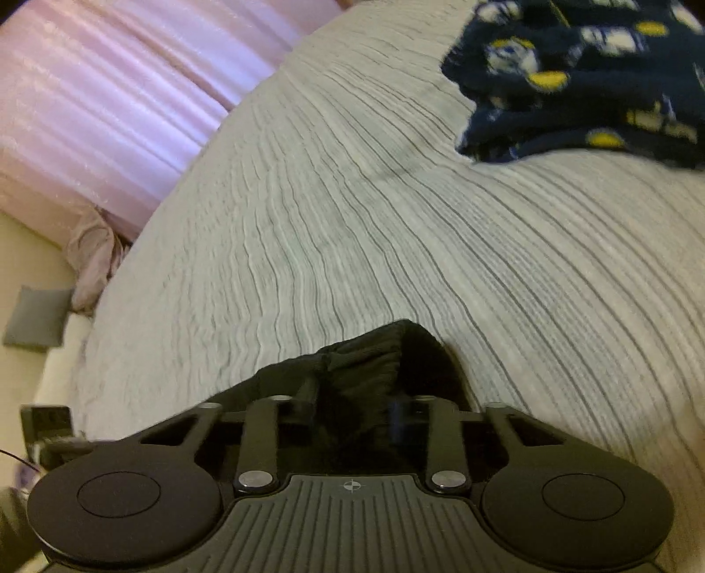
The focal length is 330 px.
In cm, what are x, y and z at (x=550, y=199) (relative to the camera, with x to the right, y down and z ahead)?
(11.2, -6.1, 15.6)

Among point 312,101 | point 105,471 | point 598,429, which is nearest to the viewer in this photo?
point 105,471

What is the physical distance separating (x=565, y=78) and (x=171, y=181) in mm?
1944

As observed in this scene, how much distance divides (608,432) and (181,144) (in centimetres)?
194.9

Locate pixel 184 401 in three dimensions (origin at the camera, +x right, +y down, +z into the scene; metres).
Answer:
(-0.217, 0.121, 0.369)

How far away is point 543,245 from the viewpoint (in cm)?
15.3

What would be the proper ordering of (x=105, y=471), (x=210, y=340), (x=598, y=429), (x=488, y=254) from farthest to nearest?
(x=210, y=340) > (x=488, y=254) > (x=598, y=429) > (x=105, y=471)

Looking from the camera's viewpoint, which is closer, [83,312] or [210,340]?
[210,340]

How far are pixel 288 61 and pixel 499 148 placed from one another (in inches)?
38.79

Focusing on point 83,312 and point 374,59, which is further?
point 83,312

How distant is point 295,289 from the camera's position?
302mm

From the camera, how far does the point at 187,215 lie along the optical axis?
2.360ft

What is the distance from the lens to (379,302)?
22.8cm

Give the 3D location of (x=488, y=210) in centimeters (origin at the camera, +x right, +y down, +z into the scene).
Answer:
(8.4, -6.0, 18.6)

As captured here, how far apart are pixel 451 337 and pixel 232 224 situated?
423 millimetres

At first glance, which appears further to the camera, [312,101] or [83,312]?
[83,312]

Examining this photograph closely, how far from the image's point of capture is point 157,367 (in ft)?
1.592

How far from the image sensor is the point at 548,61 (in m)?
0.131

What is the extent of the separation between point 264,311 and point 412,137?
0.226 meters

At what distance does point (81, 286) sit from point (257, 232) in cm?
166.5

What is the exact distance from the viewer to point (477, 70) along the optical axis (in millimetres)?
175

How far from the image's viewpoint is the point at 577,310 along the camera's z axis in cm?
13.0

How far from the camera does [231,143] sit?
0.748 metres
